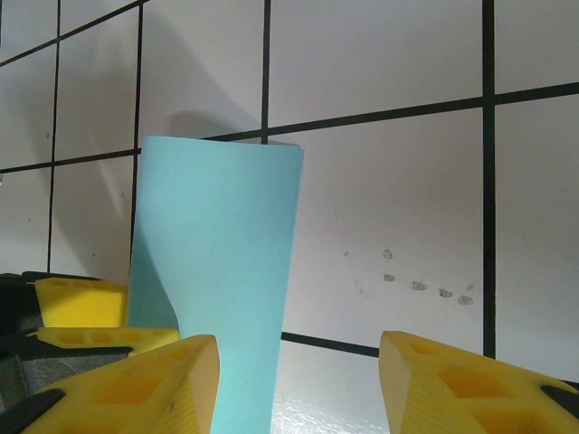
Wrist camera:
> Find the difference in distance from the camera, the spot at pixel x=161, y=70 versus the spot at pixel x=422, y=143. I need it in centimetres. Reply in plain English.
7.8 centimeters.
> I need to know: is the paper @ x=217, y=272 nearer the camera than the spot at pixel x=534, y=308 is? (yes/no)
No.
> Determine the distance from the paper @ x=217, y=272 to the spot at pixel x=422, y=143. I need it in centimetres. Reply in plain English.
About 11.7 centimeters apart.
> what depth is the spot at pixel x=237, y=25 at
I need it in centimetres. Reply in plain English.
About 19.2 centimeters.
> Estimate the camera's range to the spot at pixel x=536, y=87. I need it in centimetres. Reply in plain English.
Roughly 12.5 centimeters from the viewpoint.
